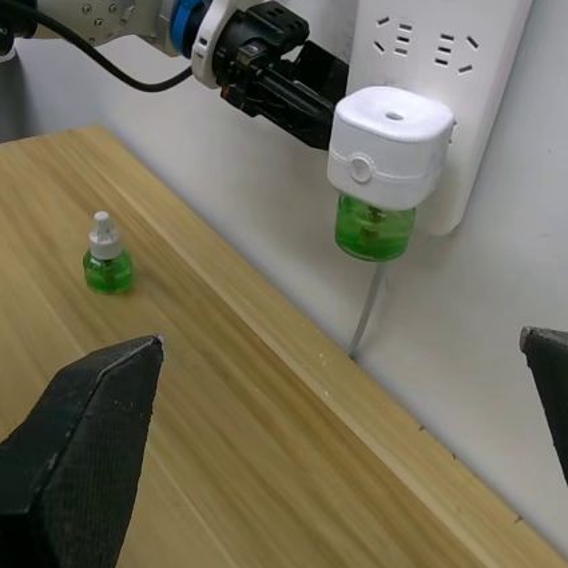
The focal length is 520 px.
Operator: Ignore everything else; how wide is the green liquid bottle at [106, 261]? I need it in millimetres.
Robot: 35 millimetres
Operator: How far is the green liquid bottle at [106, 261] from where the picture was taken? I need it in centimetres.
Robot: 48.2 centimetres
